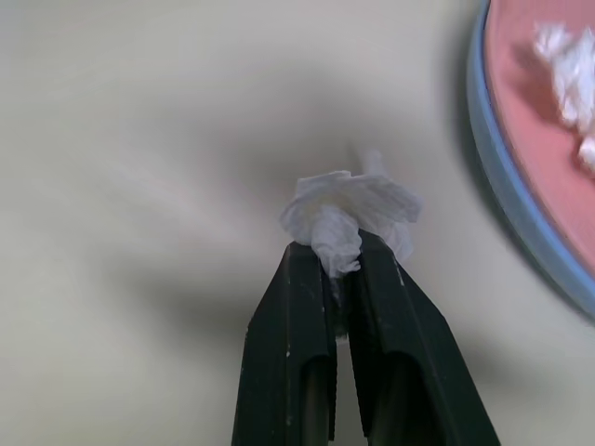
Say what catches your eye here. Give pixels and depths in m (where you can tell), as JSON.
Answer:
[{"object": "light blue plate", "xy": [521, 213]}, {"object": "crumpled white tissue wad", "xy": [350, 209], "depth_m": 0.088}]

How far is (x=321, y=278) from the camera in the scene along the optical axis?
2.76 inches

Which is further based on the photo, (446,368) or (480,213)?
(480,213)

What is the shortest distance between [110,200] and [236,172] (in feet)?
0.140

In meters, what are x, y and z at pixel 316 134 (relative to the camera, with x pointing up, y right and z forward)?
(0.034, 0.009, 0.141)

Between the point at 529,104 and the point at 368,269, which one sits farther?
the point at 529,104

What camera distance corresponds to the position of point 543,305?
0.126m

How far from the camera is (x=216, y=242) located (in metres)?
0.121

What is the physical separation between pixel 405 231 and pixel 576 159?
0.089 meters

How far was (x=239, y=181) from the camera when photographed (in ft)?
0.426

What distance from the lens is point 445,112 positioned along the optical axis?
0.494ft

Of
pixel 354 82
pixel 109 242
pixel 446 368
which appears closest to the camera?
pixel 446 368

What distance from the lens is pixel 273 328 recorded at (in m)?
0.063

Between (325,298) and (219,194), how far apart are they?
71 mm

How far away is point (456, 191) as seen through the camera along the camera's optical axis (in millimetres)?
136

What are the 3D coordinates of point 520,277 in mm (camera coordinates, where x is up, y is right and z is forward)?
(-20, 80, 127)

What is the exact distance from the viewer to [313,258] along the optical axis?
2.92 inches

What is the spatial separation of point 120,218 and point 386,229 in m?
0.084
